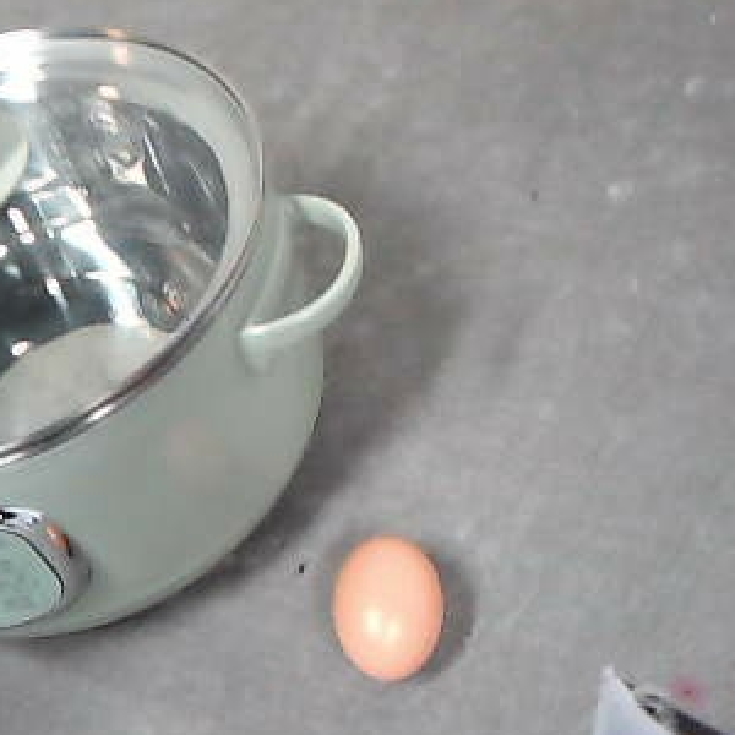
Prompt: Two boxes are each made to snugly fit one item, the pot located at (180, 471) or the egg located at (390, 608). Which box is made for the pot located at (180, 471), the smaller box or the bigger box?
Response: the bigger box

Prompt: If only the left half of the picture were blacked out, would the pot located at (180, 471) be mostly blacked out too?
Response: yes

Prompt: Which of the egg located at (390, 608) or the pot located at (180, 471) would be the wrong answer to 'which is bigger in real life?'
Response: the egg

